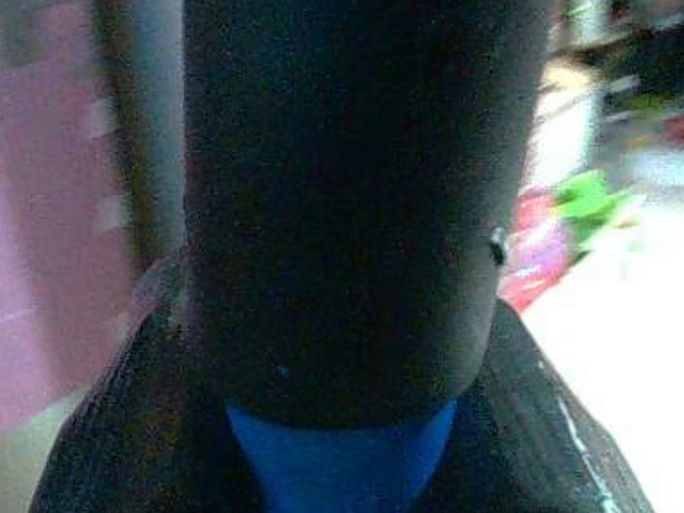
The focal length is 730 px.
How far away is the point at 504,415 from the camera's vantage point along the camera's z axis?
65 mm

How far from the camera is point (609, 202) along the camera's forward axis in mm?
1128

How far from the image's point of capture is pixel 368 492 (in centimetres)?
6.0

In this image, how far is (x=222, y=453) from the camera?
0.062m

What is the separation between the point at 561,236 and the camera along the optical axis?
100.2cm

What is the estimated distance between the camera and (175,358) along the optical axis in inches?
2.59

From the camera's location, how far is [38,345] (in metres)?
0.713

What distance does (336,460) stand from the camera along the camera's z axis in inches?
2.26

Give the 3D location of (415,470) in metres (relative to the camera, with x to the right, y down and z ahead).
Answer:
(0.006, 0.017, 0.060)

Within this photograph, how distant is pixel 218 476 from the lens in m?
0.061
